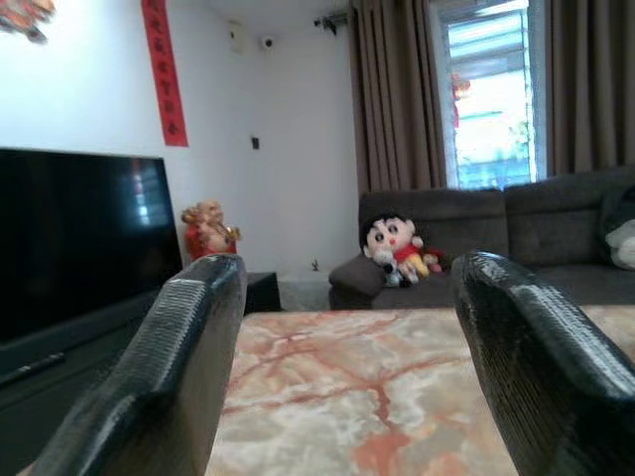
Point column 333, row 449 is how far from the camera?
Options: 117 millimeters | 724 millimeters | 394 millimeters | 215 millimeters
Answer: 394 millimeters
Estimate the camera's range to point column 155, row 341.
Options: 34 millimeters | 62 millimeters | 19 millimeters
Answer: 62 millimeters
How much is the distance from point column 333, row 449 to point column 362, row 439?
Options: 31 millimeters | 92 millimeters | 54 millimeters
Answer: 31 millimeters
